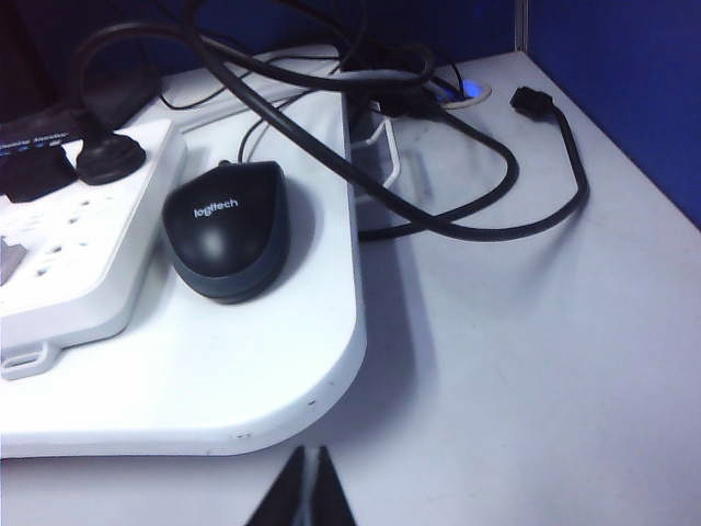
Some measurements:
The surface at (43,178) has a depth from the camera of 28.0 centimeters.
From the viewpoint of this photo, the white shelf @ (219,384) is 19.0 centimeters away.
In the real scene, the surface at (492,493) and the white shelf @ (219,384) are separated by 11.5 centimeters, point to point.
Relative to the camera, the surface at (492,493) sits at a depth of 19.8 centimeters.
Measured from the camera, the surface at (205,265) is 21.4 centimeters away.
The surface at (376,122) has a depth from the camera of 47.6 centimeters.
